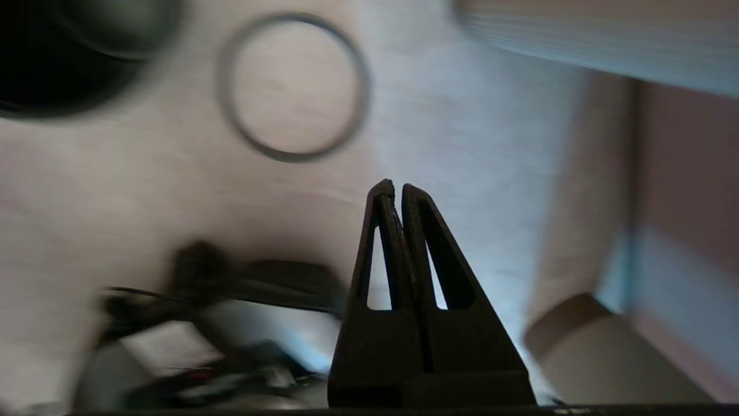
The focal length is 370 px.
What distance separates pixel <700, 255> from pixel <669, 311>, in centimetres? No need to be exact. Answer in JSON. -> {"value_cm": 23}
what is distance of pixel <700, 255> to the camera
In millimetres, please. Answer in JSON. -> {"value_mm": 799}
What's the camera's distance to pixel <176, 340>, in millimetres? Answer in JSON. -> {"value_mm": 511}
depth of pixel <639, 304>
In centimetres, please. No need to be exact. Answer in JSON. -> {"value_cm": 105}
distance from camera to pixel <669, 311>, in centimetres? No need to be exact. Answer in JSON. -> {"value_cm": 95}
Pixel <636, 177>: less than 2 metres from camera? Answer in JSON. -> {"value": true}
